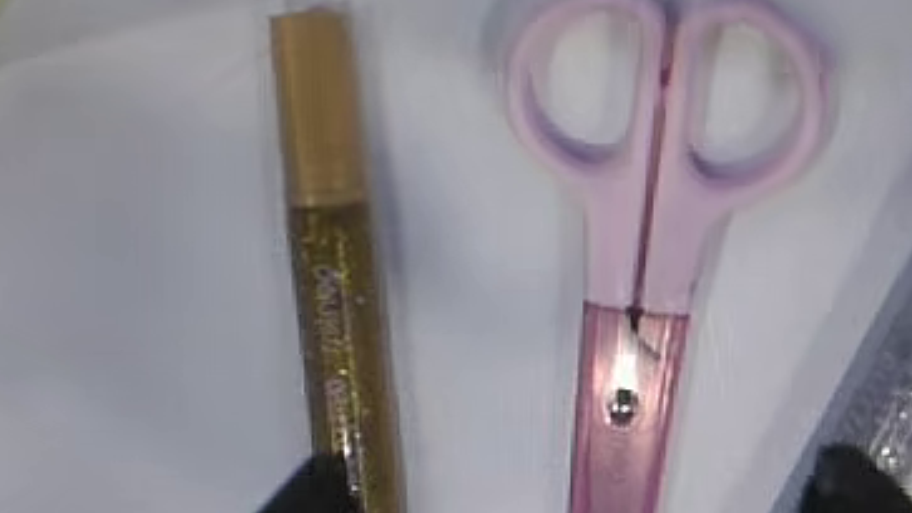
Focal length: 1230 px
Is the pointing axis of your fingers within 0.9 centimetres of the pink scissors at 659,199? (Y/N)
N
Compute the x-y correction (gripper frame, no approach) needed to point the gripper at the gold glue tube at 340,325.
3.9 centimetres to the left / 3.1 centimetres down
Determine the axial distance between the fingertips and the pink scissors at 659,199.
roughly 9.4 centimetres
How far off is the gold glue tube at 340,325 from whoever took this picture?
roughly 21.5 centimetres
